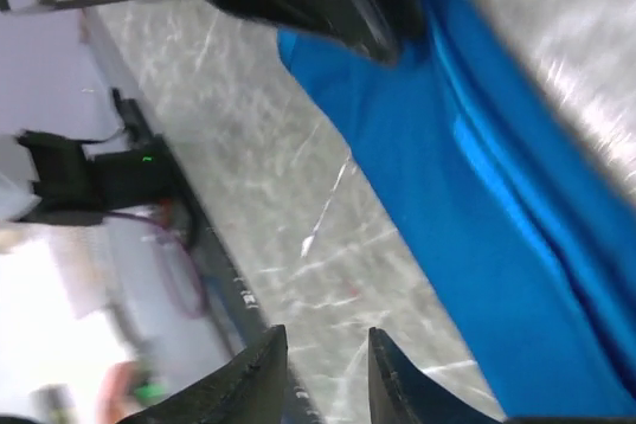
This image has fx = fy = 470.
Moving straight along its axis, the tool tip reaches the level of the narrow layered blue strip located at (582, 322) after 0.012 m.
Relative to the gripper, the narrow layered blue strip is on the right.
